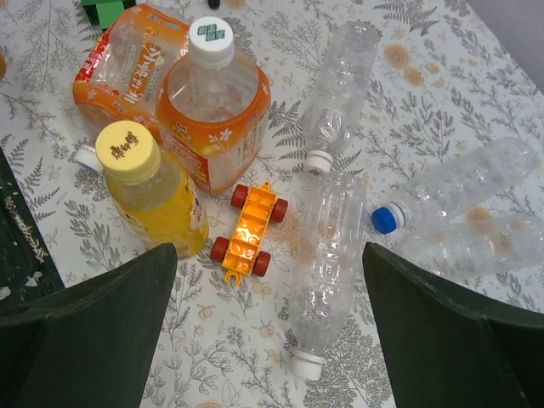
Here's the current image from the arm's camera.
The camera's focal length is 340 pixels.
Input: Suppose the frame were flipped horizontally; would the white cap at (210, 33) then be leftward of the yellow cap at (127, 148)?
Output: yes
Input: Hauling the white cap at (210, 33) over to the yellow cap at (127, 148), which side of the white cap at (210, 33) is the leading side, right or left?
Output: left
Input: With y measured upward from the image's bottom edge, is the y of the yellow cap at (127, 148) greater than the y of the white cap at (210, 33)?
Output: no
